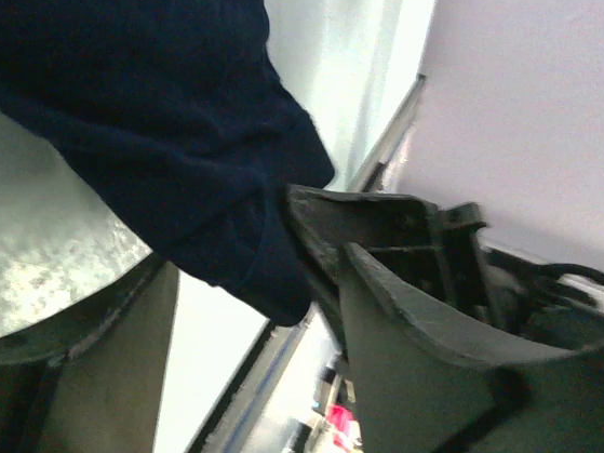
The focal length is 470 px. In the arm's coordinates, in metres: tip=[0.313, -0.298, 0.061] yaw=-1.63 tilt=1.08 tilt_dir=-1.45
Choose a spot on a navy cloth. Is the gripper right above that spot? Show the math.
Navy cloth: at (97, 30)
Going straight down, the gripper lands at: (130, 201)
Offset right in the image ~ -0.016 m
Offset up in the image ~ 0.073 m
Image right, in the arm's axes = (cos(yaw), sin(yaw)) = (cos(-1.63), sin(-1.63)) = (-0.059, -0.998)
Image up, in the arm's axes = (-sin(yaw), cos(yaw)) = (0.998, -0.059)
Move = offset right * image right + offset up * image up = -0.016 * (-0.059, -0.998) + 0.073 * (0.998, -0.059) = (0.074, 0.012) m
Goal = tip + move = (0.313, -0.298) + (0.074, 0.012) = (0.387, -0.286) m
Length of the move = sqrt(0.074**2 + 0.012**2) = 0.075 m
Lined up (within 0.02 m)? 0.075 >= 0.02, so no
